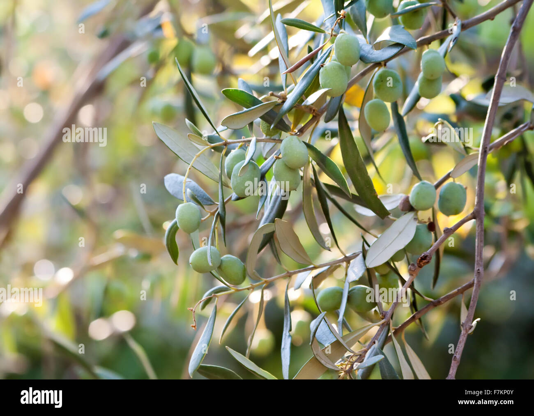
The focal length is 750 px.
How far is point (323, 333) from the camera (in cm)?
42.9
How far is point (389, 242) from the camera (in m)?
0.43
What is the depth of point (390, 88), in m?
0.45
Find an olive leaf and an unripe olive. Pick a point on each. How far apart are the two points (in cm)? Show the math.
Olive leaf: pixel (358, 167), depth ≈ 44.1 cm
Unripe olive: pixel (245, 180), depth ≈ 40.6 cm
Difference across the image ≈ 6.6 cm
Depth difference = 44.1 - 40.6 = 3.5 cm
Straight-line distance = sqrt(difference across the image^2 + depth difference^2) = sqrt(6.6^2 + 3.5^2) = 7.5 cm
